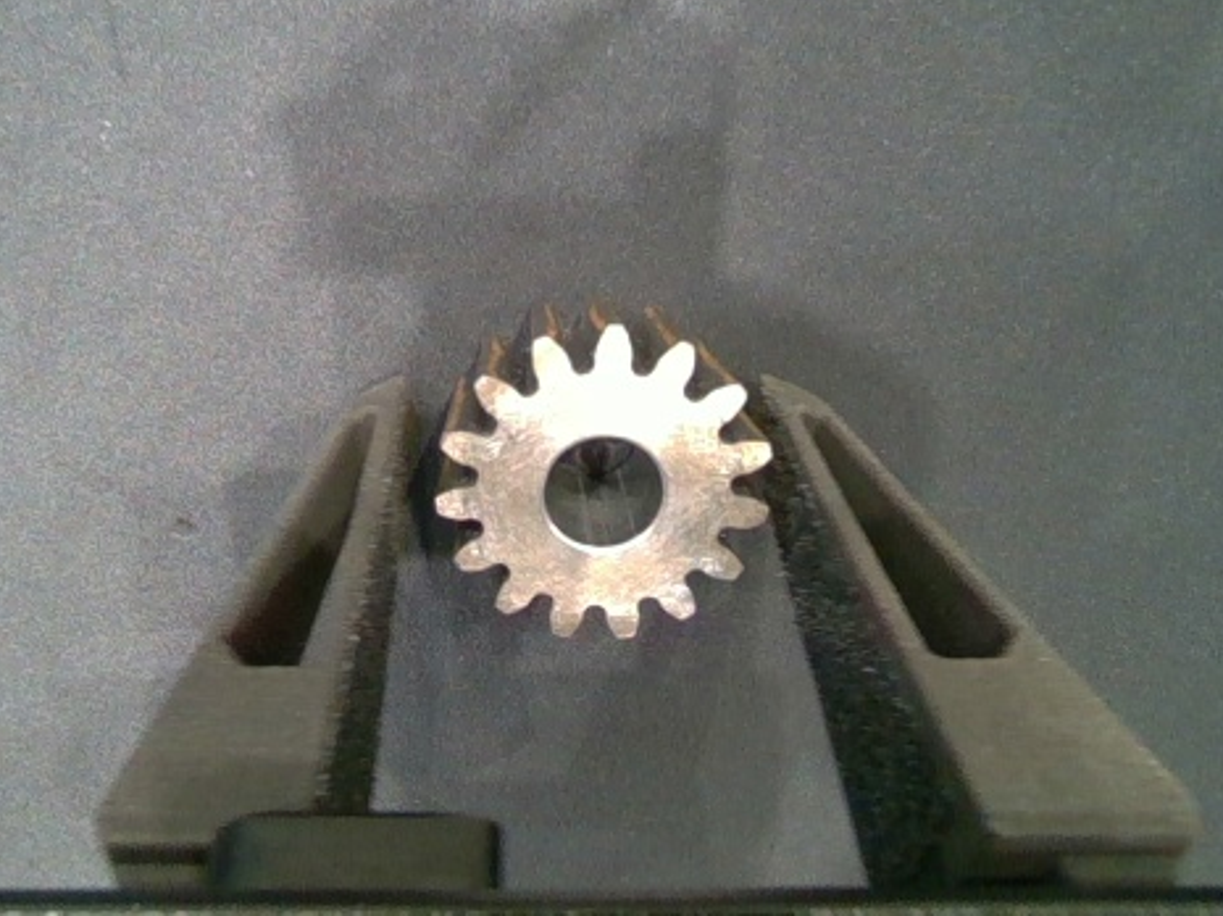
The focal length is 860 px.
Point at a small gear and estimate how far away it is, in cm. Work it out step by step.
Position in the image: (598, 417)
Edge pixels: (596, 605), (609, 313)
Span in the image = sqrt((609 - 596)^2 + (605 - 313)^2) = 292 px
True span ≈ 3.6 cm
Depth = focal length * true span / span in the image = 860 * 3.6 / 292 = 10.6 cm
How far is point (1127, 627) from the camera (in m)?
0.138
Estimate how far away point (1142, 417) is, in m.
0.127
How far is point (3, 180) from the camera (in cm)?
11.9
